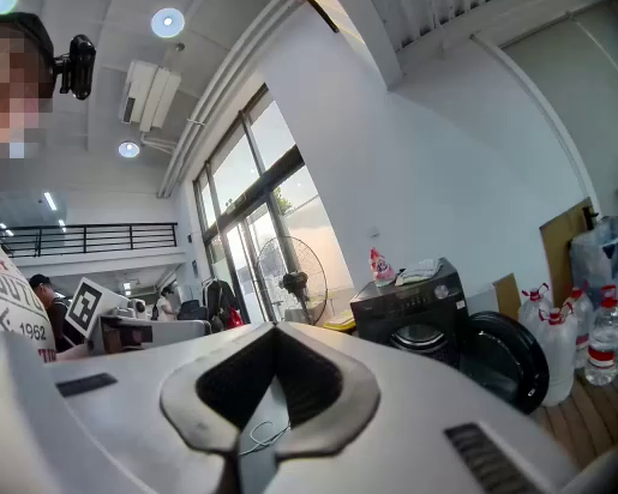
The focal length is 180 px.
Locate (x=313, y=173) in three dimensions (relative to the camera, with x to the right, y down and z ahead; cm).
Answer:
(6.7, -81.1, 191.3)

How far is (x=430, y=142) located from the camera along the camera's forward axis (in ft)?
4.238

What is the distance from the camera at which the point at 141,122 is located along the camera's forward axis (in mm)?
2292

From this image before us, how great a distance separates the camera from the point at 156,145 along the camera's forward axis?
116.53 inches

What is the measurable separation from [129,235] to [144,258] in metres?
0.718

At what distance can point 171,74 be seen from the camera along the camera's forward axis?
5.963 feet

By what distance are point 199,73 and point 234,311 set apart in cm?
459.9

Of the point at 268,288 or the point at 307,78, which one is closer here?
the point at 307,78

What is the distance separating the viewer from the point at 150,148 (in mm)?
3115

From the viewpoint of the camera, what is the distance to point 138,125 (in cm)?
250.8

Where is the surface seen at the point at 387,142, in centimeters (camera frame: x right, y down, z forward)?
(74.3, -93.8, 147.6)

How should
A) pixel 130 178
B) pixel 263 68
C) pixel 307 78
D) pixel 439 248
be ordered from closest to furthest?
pixel 439 248
pixel 307 78
pixel 263 68
pixel 130 178

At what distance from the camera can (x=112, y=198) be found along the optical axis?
9.229ft

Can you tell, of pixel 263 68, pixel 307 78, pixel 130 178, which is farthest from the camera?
pixel 130 178

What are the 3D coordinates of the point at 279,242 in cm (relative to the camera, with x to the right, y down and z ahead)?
(-44.8, -5.9, 269.5)

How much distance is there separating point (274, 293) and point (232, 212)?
65.89 inches

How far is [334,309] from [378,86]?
2.447 meters

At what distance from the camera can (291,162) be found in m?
2.376

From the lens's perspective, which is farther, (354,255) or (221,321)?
(221,321)

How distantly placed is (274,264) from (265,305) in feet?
2.399

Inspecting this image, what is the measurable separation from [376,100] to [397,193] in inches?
37.81

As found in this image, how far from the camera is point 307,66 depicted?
1725mm

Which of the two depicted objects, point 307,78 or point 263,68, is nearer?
point 307,78
